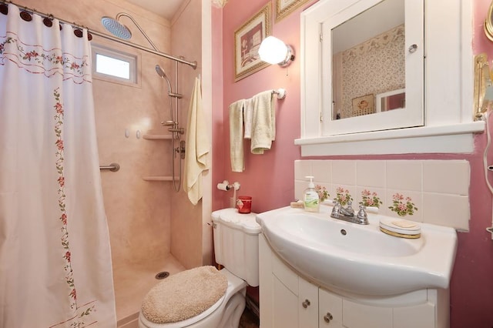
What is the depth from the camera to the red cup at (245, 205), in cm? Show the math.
Opposite edges: (244, 195), (244, 213)
Actual size across the line of sight ≈ 11.8 cm
Size in pixels = 213 - 195 = 18 px
Focal length ≈ 190 px
Distance from the camera = focal length · actual size / size in pixels = 190 · 11.8 / 18 = 124.6 cm
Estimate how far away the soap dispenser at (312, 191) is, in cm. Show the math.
Opposite edges: (311, 176), (311, 211)
Actual size across the line of sight ≈ 16.8 cm
Size in pixels = 211 - 176 = 35 px
Distance from the camera = focal length · actual size / size in pixels = 190 · 16.8 / 35 = 91.2 cm
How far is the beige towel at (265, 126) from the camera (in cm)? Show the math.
Opposite edges: (264, 91), (262, 153)
Actual size across the line of sight ≈ 37.3 cm
Size in pixels = √((264 - 262)² + (153 - 91)²) = 62 px
Distance from the camera = focal length · actual size / size in pixels = 190 · 37.3 / 62 = 114.3 cm
